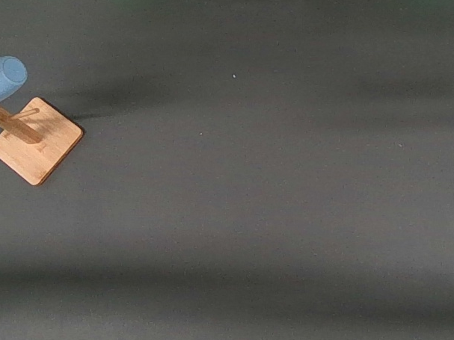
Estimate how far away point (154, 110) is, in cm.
113.0
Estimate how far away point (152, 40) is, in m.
1.20
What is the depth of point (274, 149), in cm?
108.5
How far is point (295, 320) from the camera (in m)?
0.96
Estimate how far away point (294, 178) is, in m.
1.06
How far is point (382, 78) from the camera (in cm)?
113.4
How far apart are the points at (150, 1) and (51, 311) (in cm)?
74.3
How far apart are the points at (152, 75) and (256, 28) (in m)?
0.28
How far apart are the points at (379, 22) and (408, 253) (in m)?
0.55
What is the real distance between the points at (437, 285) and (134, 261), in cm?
61.6
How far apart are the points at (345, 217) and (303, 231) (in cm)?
9.4
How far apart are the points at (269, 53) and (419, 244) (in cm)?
54.2
